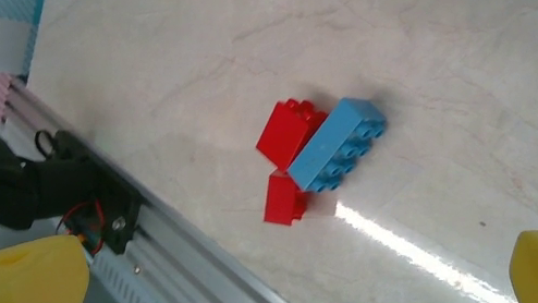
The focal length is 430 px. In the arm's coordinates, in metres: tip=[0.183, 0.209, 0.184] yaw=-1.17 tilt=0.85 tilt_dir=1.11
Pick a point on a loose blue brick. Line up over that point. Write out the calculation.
Loose blue brick: pixel (339, 145)
Going straight down, the gripper lands at: (488, 195)
Offset right in the image ≈ -0.076 m
Offset up in the image ≈ 0.029 m
Image right, in the arm's axes = (cos(yaw), sin(yaw)) = (cos(-1.17), sin(-1.17)) = (0.390, -0.921)
Image up, in the arm's axes = (-sin(yaw), cos(yaw)) = (0.921, 0.390)
Move = offset right · image right + offset up · image up = -0.076 · (0.390, -0.921) + 0.029 · (0.921, 0.390) = (-0.003, 0.081) m
New position = tip + move = (0.183, 0.209) + (-0.003, 0.081) = (0.180, 0.290) m
Length of the move = √((-0.003)² + 0.081²) = 0.081 m
Lined up already (within 0.02 m)? 0.081 ≥ 0.02, so no
